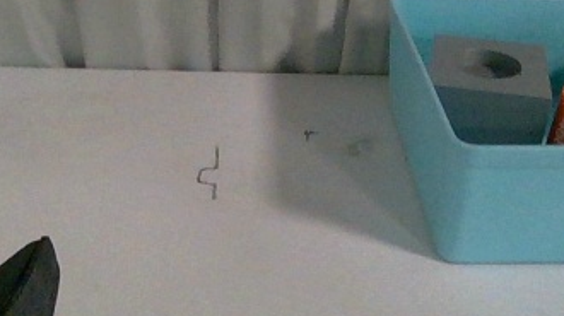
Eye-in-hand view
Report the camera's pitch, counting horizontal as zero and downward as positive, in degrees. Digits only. 36
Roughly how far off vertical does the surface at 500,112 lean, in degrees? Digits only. 3
